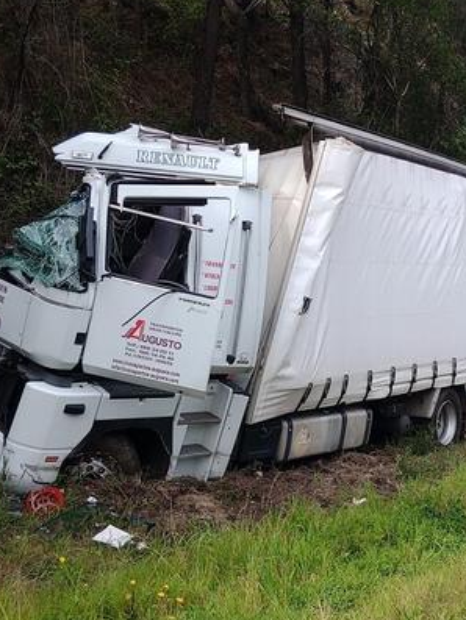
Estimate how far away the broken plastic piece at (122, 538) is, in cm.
633.6
